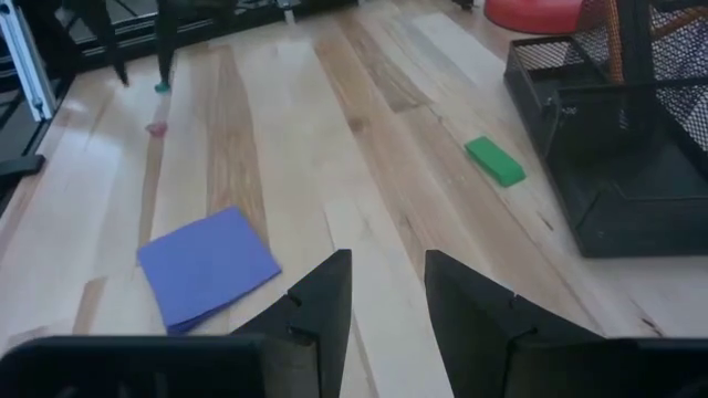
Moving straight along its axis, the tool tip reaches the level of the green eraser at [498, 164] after 0.164 metres.
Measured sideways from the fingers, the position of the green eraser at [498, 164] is 0.095 metres right.
